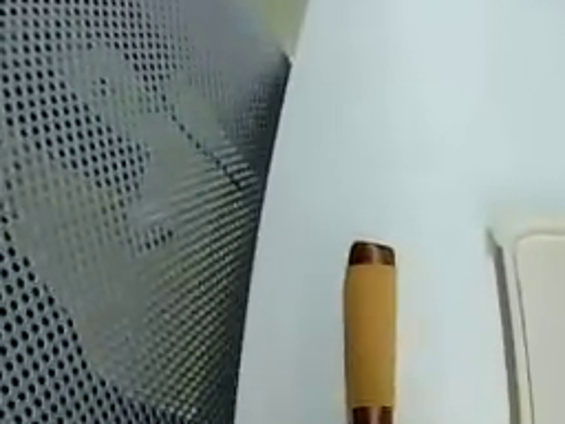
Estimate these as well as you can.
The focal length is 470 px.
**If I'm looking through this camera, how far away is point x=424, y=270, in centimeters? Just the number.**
15.1

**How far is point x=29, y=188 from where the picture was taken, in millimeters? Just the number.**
108

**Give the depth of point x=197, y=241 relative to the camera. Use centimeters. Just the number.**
16.6

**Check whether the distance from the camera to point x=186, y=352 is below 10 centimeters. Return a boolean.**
false

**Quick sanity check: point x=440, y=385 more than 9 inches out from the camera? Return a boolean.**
false

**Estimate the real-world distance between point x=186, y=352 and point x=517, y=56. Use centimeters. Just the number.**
21.7

